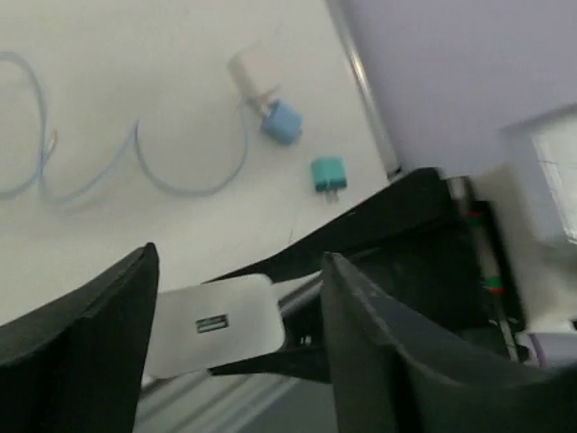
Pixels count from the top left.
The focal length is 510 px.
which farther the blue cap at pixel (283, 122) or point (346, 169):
point (346, 169)
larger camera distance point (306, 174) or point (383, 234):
point (306, 174)
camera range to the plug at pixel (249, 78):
627mm
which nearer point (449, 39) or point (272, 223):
point (272, 223)
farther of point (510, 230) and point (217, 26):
point (217, 26)
